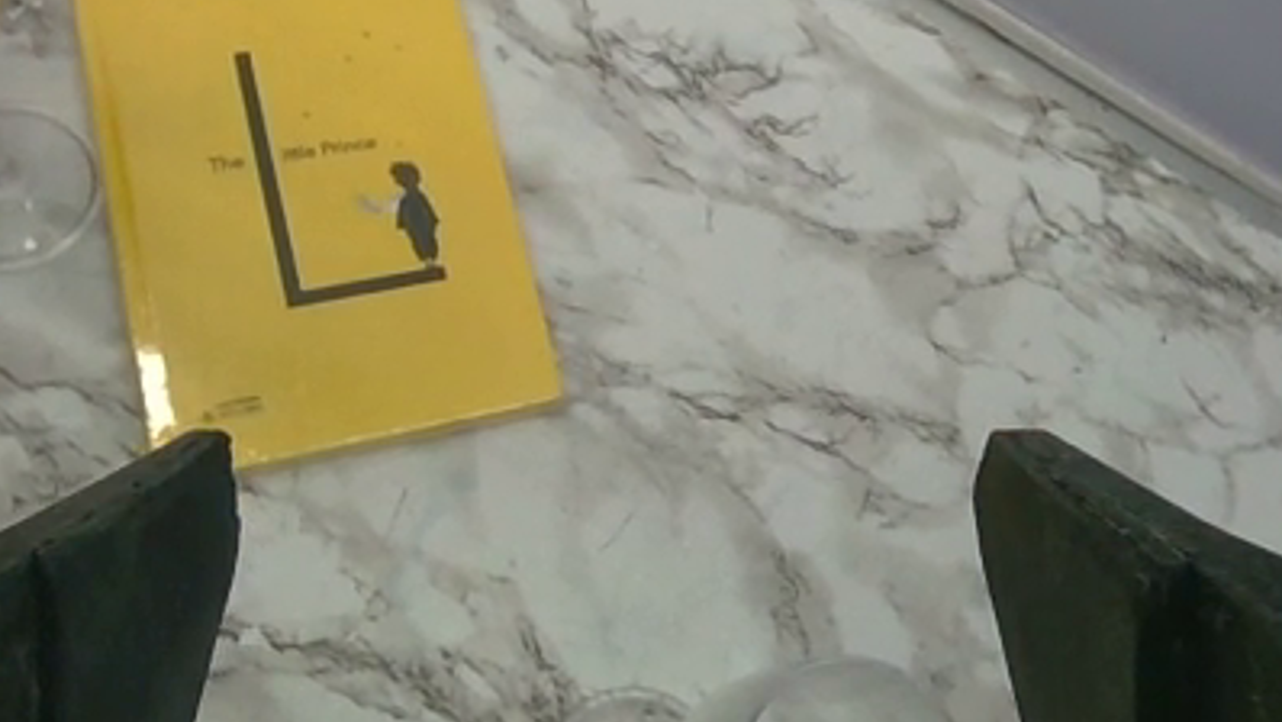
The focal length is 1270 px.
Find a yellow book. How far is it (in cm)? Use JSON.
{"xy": [314, 217], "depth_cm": 48.3}
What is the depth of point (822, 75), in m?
0.587
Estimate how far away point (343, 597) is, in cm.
45.1
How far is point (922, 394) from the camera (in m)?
0.540
